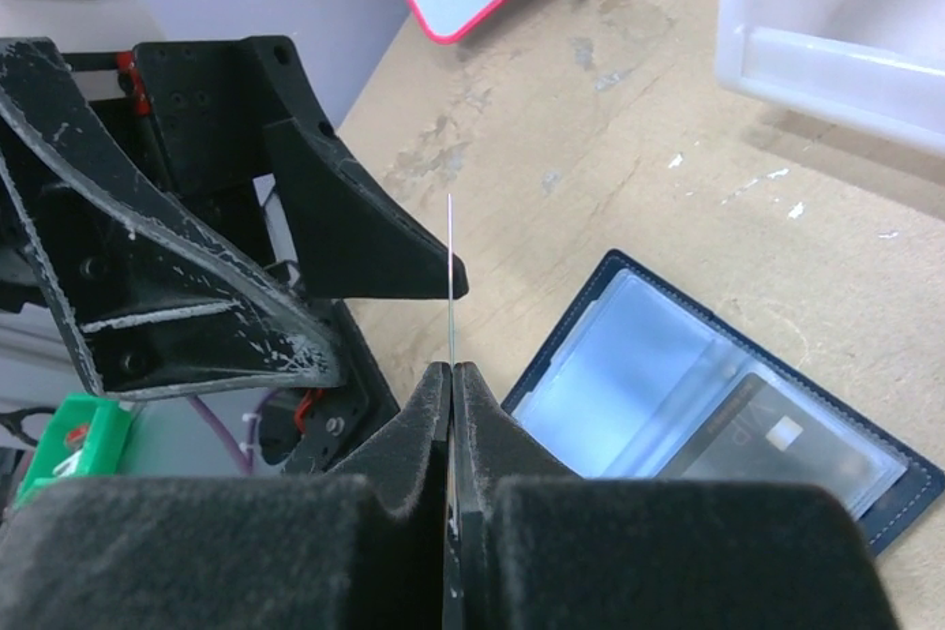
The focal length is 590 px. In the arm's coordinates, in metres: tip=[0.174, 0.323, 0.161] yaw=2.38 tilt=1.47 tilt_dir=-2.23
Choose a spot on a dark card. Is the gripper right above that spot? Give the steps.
Dark card: pixel (769, 441)
Spot straight below the gripper: (716, 479)
Gap right in the image ≈ 0.027 m
Gap up in the image ≈ 0.008 m
Image right, in the arm's axes = (cos(yaw), sin(yaw)) = (cos(2.38), sin(2.38)) = (-0.724, 0.690)
Image up, in the arm's axes = (-sin(yaw), cos(yaw)) = (-0.690, -0.724)
Move = gap right × image right + gap up × image up = 0.027 × (-0.724, 0.690) + 0.008 × (-0.690, -0.724) = (-0.025, 0.013) m
New position = tip + move = (0.174, 0.323) + (-0.025, 0.013) = (0.149, 0.336) m
Distance to move = √((-0.025)² + 0.013²) = 0.028 m
Lined up (within 0.02 m)? 0.028 ≥ 0.02, so no
